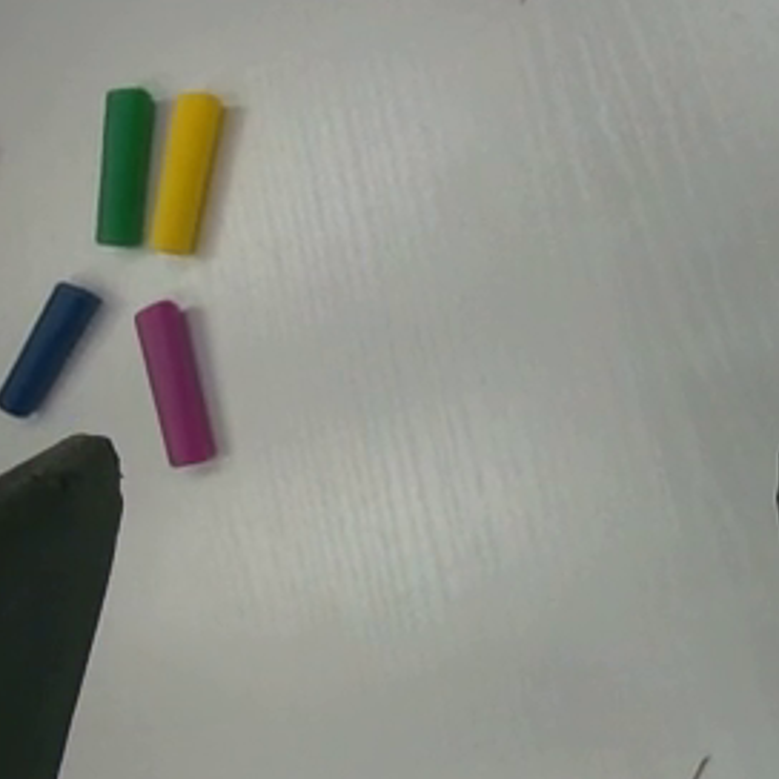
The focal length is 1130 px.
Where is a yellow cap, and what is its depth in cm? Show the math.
Position in the image: (187, 173)
Edge pixels: (171, 252), (203, 92)
Span in pixels = sqrt((203 - 171)^2 + (252 - 92)^2) = 163 px
Physical span: about 4.1 cm
Depth = focal length * physical span / span in pixels = 1130 * 4.1 / 163 = 28.4 cm
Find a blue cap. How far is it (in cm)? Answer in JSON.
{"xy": [47, 347], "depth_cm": 30.3}
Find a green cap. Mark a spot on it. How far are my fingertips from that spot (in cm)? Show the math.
Where the fingertips would meet: pixel (445, 458), depth: about 15.0 cm
Green cap: pixel (124, 167), depth: about 29.6 cm
Ahead = object depth - fingertip depth = 29.6 - 15.0 = 14.6 cm
Right of the fingertips: about -8.6 cm
Down from the fingertips: about -6.1 cm
Total distance = sqrt(ahead^2 + right^2 + down^2) = sqrt(14.6^2 + (-8.6)^2 + (-6.1)^2) = 18.0 cm
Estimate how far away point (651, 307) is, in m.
0.242
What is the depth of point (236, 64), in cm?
29.0
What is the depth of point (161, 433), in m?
0.295
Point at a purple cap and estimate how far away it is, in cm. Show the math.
Position in the image: (176, 382)
Edge pixels: (158, 302), (194, 464)
Span in pixels = sqrt((194 - 158)^2 + (464 - 302)^2) = 166 px
Physical span: about 4.2 cm
Depth = focal length * physical span / span in pixels = 1130 * 4.2 / 166 = 28.6 cm
